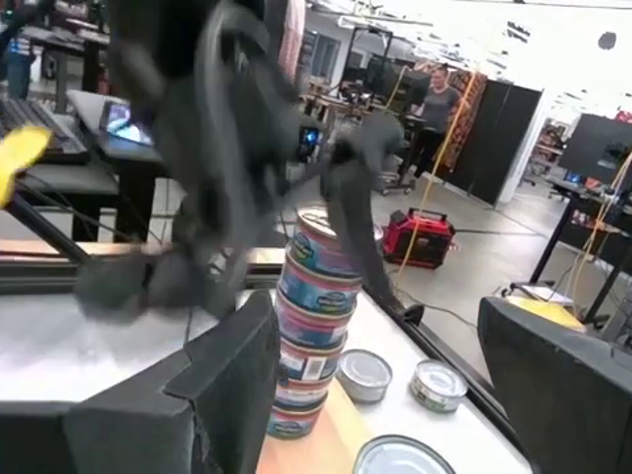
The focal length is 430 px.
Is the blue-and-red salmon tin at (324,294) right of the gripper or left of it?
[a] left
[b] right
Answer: a
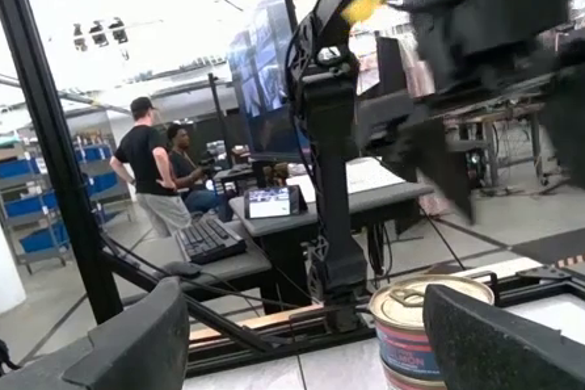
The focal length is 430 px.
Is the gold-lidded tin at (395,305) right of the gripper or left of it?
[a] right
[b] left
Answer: a
